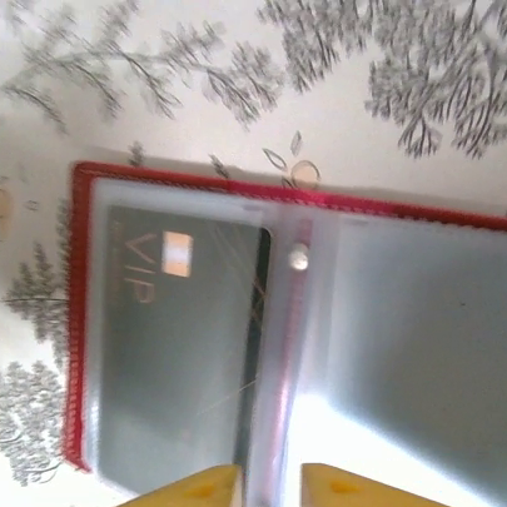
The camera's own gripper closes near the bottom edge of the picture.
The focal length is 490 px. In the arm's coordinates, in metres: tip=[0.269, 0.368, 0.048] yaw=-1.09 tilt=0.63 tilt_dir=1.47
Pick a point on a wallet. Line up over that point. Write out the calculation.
Wallet: pixel (463, 359)
Spot straight below the gripper: (342, 426)
Error right in the image ≈ 0.029 m
Error up in the image ≈ 0.020 m
Image right, in the arm's axes = (cos(yaw), sin(yaw)) = (cos(-1.09), sin(-1.09)) = (0.462, -0.887)
Image up, in the arm's axes = (-sin(yaw), cos(yaw)) = (0.887, 0.462)
Move = error right × image right + error up × image up = 0.029 × (0.462, -0.887) + 0.020 × (0.887, 0.462) = (0.031, -0.016) m
Target = tip + move = (0.269, 0.368) + (0.031, -0.016) = (0.300, 0.352) m
Distance to move = √(0.031² + (-0.016)²) = 0.035 m
Already lined up (within 0.02 m)? 0.035 ≥ 0.02, so no
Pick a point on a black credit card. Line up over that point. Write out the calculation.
Black credit card: pixel (182, 306)
Spot straight below the gripper: (342, 426)
Error right in the image ≈ -0.050 m
Error up in the image ≈ 0.028 m
Image right, in the arm's axes = (cos(yaw), sin(yaw)) = (cos(-1.09), sin(-1.09)) = (0.462, -0.887)
Image up, in the arm's axes = (-sin(yaw), cos(yaw)) = (0.887, 0.462)
Move = error right × image right + error up × image up = -0.050 × (0.462, -0.887) + 0.028 × (0.887, 0.462) = (0.002, 0.057) m
Target = tip + move = (0.269, 0.368) + (0.002, 0.057) = (0.271, 0.425) m
Distance to move = √(0.002² + 0.057²) = 0.057 m
Already lined up (within 0.02 m)? 0.057 ≥ 0.02, so no
